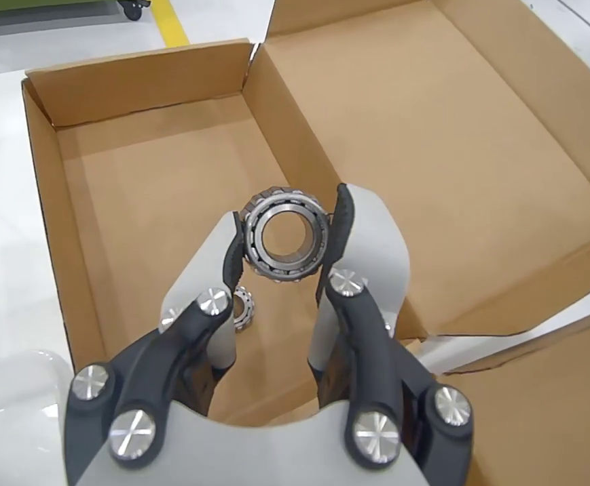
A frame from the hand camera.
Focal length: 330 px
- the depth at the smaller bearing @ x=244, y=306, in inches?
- About 10.3 inches.
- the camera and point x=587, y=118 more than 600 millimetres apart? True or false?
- False
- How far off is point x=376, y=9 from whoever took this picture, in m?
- 0.328 metres, roughly.
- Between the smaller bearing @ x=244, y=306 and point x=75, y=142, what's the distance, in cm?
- Estimated: 22.8 centimetres.
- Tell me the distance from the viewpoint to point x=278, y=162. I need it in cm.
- Roughly 33.2 centimetres.
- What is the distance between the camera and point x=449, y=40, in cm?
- I'd say 32.3 centimetres.
